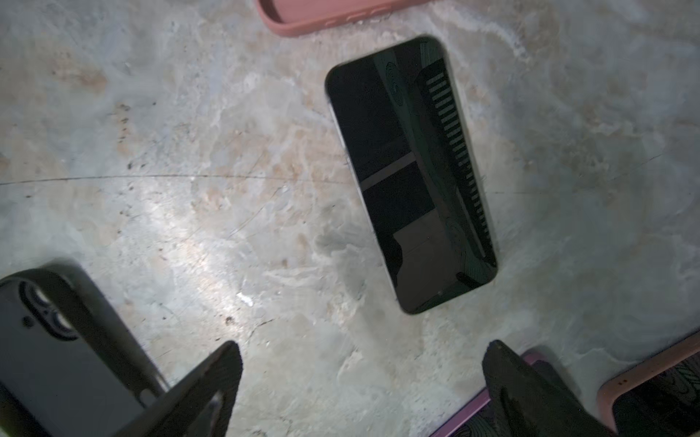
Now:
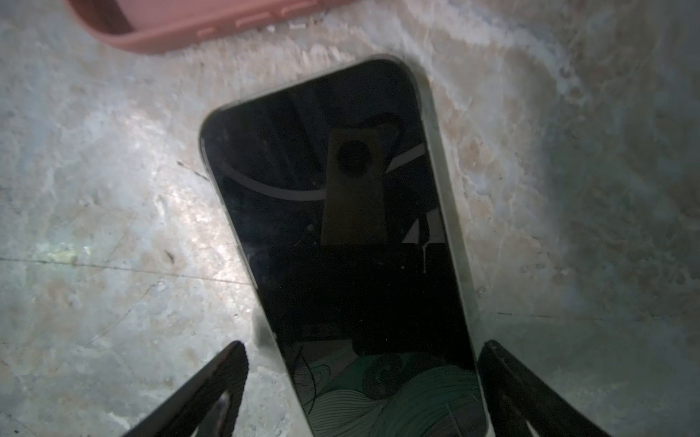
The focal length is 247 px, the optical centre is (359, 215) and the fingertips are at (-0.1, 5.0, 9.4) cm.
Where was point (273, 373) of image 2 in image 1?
[357, 248]
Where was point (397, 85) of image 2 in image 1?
[432, 52]
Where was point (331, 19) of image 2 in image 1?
[393, 17]
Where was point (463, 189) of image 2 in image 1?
[469, 113]
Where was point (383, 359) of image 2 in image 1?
[432, 221]
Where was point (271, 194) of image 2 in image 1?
[364, 117]
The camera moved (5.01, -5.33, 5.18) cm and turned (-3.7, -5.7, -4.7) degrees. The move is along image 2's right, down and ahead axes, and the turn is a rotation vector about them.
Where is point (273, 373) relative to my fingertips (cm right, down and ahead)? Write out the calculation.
Match in image 1: (357, 248)
Lens distortion: small
With the camera's turn undone = (357, 248) rotated by (3.7, 5.7, 4.7) degrees = (380, 233)
Disparity in y = 233 - 373 = -140 px
Pixels from centre = 233 - 215 = 18 px
Depth = (focal length * move down - pixels from centre * move ahead) / disparity = (247 * (-5.33) - 18 * 5.18) / (-140) = (-1316.51 - 93.24) / (-140) = -1409.75 / (-140) = 10.1 cm
Right of the camera ~ -3.6 cm
Down from the camera ~ 6.1 cm
Offset = (right, down, depth) - fingertips = (-3.6, 6.1, 10.1) - (-0.1, 5.0, 9.4) = (-3.5, 1.1, 0.7) cm
Between the fingers? maybe
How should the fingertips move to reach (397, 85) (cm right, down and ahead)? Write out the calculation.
Match in image 1: (432, 52)
Lens distortion: small
With the camera's turn undone = (432, 52) rotated by (3.7, 5.7, 4.7) degrees = (479, 29)
Disparity in x = 479 - 397 = 82 px
Pixels from centre = 479 - 359 = 120 px
Depth = (focal length * move right - pixels from centre * move ahead) / disparity = (247 * 5.01 - 120 * 5.18) / 82 = (1237.47 - 621.6) / 82 = 615.87 / 82 = 7.5 cm
Right of the camera ~ 1.1 cm
Down from the camera ~ -3.7 cm
Offset = (right, down, depth) - fingertips = (1.1, -3.7, 7.5) - (-0.1, 5.0, 9.4) = (1.2, -8.7, -1.9) cm
Between the fingers? no
